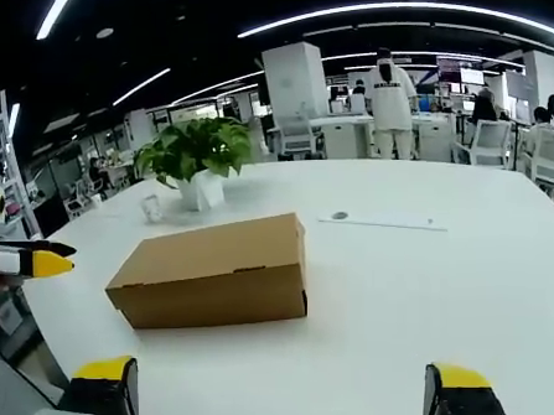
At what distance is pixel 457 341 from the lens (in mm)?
227

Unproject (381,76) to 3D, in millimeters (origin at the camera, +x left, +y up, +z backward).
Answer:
(-1057, 1406, -2335)

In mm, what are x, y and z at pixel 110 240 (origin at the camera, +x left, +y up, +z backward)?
(574, -97, -769)

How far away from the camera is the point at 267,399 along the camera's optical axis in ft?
0.723

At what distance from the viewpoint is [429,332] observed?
0.254 meters

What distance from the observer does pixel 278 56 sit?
5.205 m

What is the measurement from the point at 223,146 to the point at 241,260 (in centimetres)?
55.1

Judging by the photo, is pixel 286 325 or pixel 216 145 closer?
pixel 286 325

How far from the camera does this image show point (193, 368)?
272 mm

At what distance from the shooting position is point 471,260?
354 mm

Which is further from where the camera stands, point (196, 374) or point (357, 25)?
point (357, 25)

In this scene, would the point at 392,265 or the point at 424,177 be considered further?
the point at 424,177

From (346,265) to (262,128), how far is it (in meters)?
5.637

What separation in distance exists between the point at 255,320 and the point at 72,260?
767 mm

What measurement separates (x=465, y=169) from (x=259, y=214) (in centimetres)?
79.8

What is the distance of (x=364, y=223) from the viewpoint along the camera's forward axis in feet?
1.792

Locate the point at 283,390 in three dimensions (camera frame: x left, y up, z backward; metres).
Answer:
(-0.006, -0.193, -0.228)

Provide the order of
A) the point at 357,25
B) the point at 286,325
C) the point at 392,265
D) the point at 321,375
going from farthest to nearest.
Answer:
the point at 357,25 → the point at 392,265 → the point at 286,325 → the point at 321,375

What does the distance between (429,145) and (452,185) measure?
2482 millimetres

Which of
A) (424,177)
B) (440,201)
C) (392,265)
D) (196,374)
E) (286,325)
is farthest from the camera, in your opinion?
(424,177)

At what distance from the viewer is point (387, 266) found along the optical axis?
0.396m

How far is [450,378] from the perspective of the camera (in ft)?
0.227

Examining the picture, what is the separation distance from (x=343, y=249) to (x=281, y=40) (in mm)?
5791
